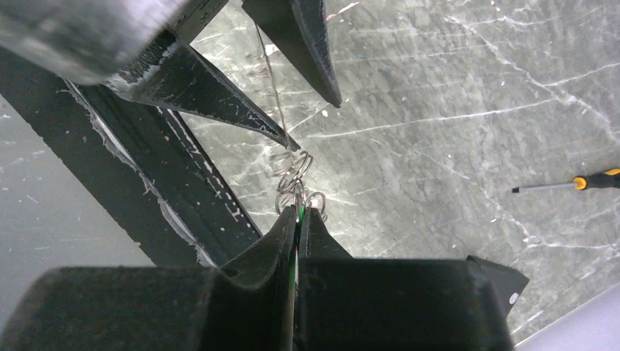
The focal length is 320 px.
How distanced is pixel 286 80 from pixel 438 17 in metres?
0.182

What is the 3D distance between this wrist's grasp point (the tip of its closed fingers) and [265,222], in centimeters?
23.7

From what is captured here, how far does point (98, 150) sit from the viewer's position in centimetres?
31.3

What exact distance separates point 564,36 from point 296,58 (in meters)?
0.401

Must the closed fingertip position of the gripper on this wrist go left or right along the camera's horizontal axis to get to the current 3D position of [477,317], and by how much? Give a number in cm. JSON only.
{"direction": "right", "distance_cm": 2.1}

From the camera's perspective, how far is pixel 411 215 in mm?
416

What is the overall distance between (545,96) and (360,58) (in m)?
0.254

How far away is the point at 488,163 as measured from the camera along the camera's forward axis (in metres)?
0.416

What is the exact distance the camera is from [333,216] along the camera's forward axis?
0.393 m

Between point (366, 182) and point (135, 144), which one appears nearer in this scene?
point (135, 144)

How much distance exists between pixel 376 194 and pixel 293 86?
6.47 inches

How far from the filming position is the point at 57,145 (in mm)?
305

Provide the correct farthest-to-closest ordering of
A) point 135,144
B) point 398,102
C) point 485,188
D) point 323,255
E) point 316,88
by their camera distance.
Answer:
point 485,188 → point 398,102 → point 135,144 → point 316,88 → point 323,255

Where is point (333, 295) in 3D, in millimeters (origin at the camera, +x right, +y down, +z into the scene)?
(2, 12, 32)

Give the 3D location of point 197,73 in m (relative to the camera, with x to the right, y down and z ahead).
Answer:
(-0.039, -0.033, 0.105)

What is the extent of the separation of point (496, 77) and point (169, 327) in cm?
44.2

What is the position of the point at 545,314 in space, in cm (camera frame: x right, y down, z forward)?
(38.6, 23.6, 52.8)

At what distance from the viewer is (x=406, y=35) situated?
0.346 metres

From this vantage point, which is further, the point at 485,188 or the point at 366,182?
the point at 485,188

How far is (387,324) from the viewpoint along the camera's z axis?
3.0 cm

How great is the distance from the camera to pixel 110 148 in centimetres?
31.6

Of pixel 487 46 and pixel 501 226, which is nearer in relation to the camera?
pixel 487 46

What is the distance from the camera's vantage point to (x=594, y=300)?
1.792 feet

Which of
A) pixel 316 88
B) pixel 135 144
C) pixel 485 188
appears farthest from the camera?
pixel 485 188

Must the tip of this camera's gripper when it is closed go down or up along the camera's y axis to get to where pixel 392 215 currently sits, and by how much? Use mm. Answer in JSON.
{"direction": "down", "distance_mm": 35}

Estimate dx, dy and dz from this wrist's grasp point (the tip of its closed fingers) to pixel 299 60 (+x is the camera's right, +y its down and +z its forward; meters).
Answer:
(-0.003, -0.077, 0.013)

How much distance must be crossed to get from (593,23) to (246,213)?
1.581 feet
